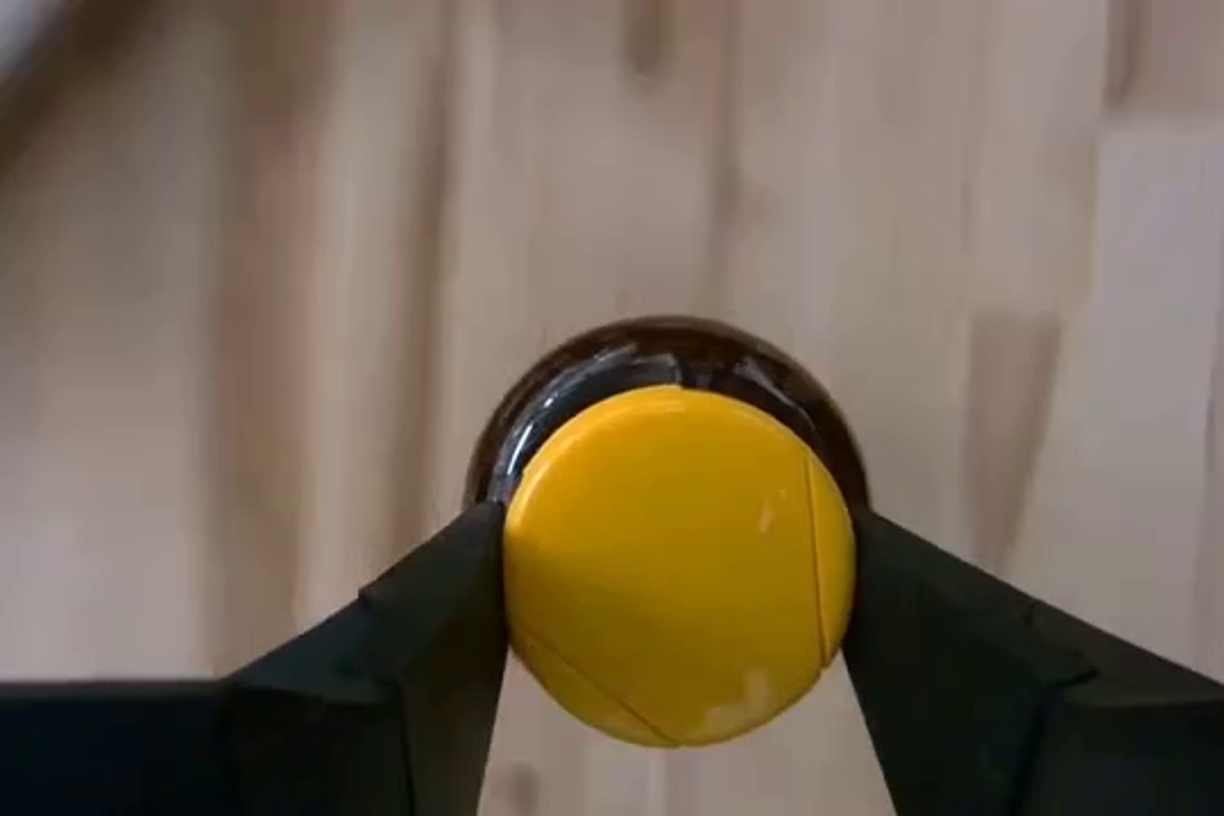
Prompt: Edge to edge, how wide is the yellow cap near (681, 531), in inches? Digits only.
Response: 1.6

